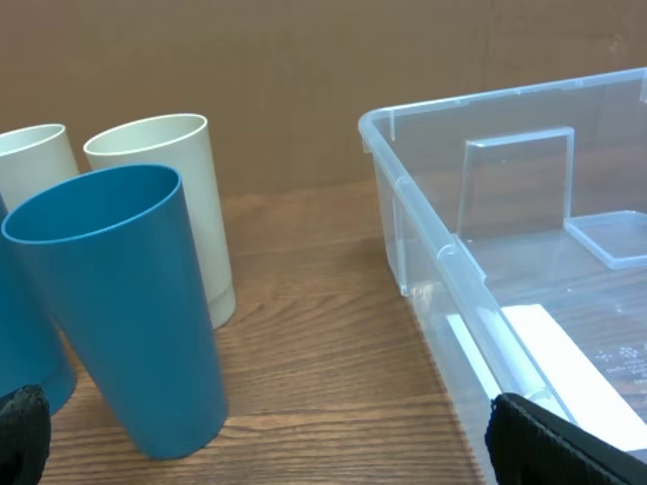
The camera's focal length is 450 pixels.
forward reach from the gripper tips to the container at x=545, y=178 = 0.315 m
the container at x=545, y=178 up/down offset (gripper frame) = down 0.045 m
